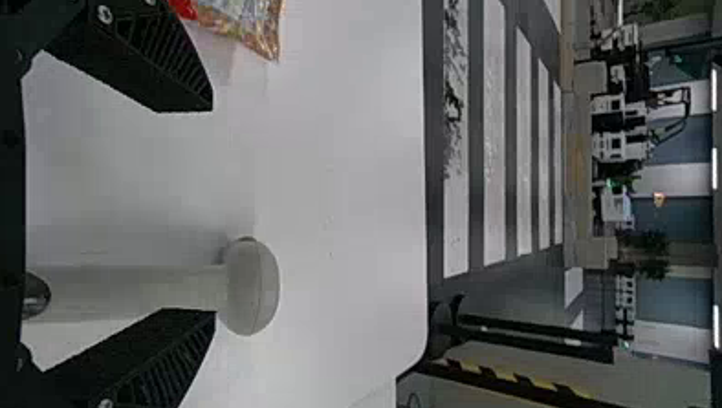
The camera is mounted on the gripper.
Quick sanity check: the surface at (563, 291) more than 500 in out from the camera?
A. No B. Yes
A
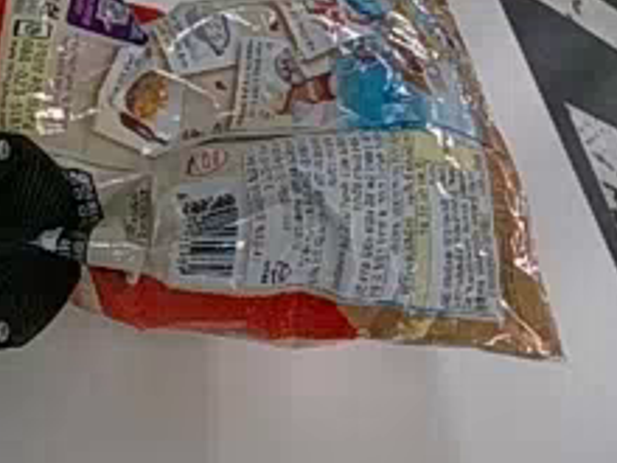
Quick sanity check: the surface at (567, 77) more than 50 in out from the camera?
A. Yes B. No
A
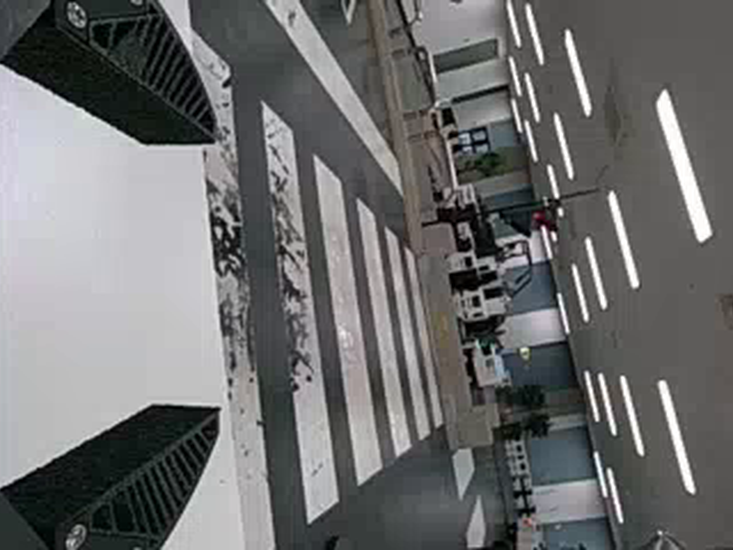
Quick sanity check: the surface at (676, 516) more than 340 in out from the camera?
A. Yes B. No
B
